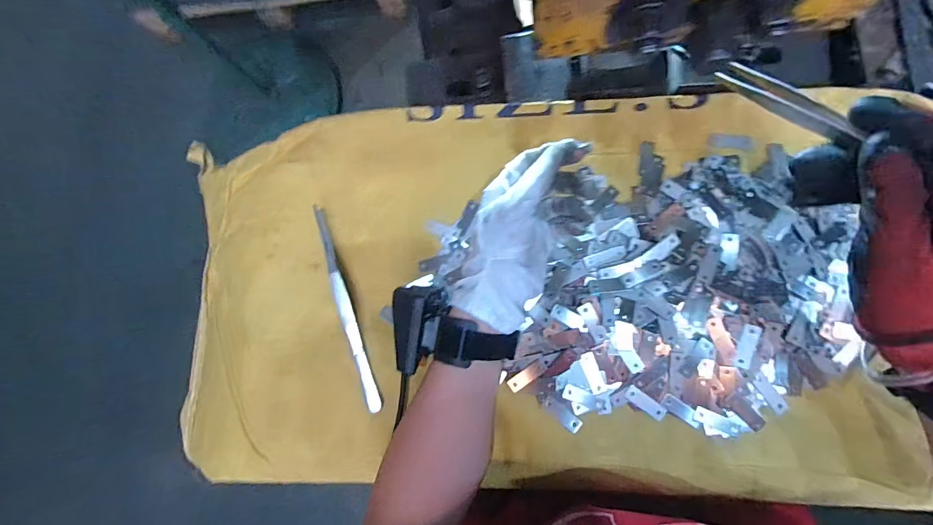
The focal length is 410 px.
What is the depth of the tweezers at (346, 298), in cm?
37.0
